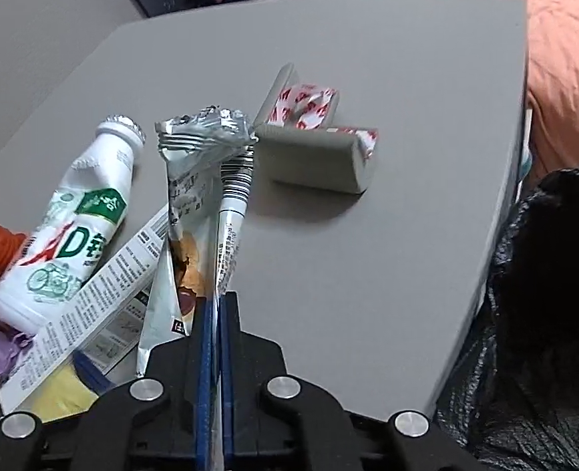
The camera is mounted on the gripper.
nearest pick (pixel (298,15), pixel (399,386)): pixel (399,386)
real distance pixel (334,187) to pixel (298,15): 20 centimetres
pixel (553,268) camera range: 28 centimetres
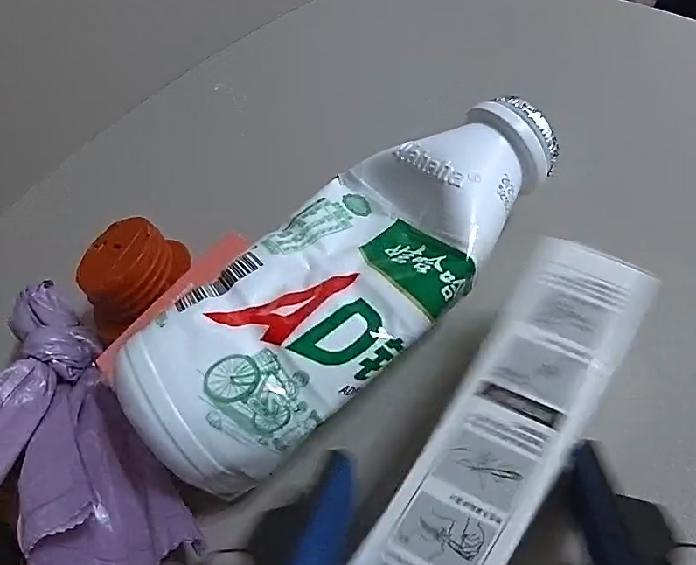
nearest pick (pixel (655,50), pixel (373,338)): pixel (373,338)
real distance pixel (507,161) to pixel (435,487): 9 centimetres
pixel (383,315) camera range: 12 centimetres
